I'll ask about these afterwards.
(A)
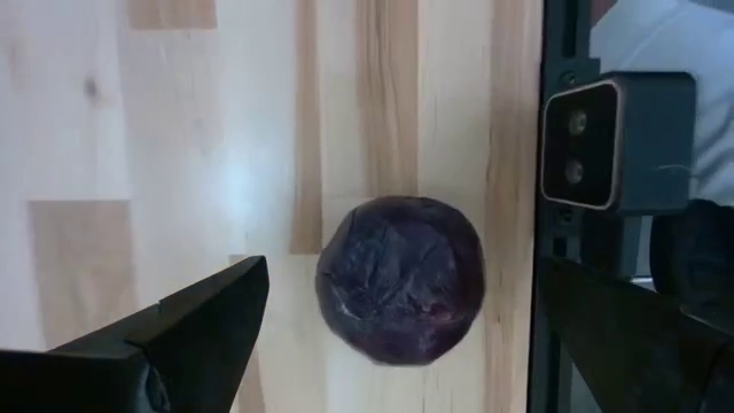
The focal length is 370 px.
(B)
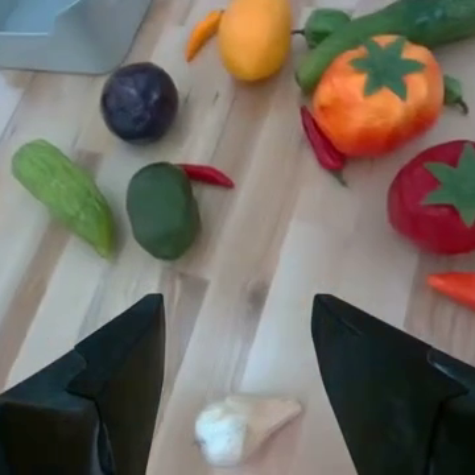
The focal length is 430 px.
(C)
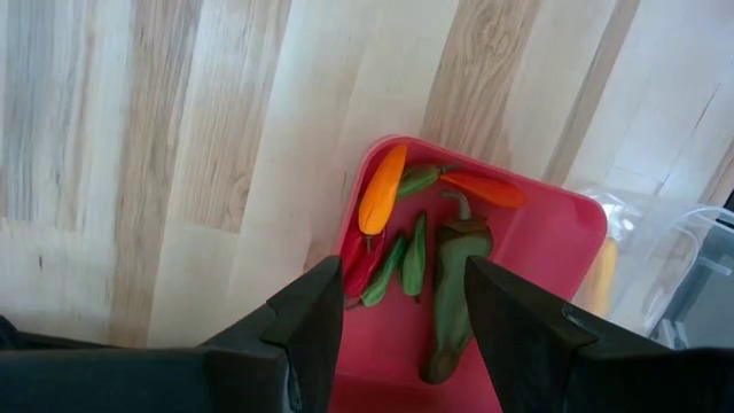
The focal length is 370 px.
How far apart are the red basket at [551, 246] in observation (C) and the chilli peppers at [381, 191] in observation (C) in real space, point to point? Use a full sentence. Going straight from the red basket at [551, 246] in observation (C) to the chilli peppers at [381, 191] in observation (C) covers 10.2 centimetres.
